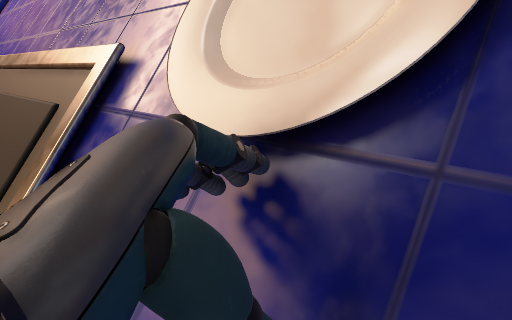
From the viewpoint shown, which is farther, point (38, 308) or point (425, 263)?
point (425, 263)

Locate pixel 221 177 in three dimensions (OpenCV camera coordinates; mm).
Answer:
(-24, 12, 239)

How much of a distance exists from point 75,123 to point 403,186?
39.3cm

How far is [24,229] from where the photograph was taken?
0.255ft

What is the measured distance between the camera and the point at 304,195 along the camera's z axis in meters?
0.211

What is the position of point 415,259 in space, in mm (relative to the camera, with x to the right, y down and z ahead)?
(75, 47, 161)

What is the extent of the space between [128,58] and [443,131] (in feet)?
1.341

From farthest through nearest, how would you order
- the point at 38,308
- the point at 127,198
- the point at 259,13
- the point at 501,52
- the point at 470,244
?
the point at 259,13 > the point at 501,52 > the point at 470,244 > the point at 127,198 > the point at 38,308

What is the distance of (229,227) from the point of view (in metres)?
0.234

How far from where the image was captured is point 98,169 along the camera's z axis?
3.83 inches

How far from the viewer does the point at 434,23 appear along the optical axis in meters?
0.191

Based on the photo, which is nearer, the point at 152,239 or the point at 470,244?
the point at 152,239

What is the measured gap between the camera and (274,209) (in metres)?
0.219

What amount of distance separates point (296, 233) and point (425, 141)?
0.087m

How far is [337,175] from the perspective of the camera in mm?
204

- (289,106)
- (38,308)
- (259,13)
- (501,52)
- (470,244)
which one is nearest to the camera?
(38,308)

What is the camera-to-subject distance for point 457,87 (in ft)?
0.609

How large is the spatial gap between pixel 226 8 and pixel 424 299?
1.033ft

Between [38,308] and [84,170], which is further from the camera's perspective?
[84,170]

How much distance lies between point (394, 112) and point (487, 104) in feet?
0.148

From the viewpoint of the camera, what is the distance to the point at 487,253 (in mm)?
146

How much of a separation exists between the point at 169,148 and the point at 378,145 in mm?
128

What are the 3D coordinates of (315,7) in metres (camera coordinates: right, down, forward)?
(0.048, -0.122, 0.275)
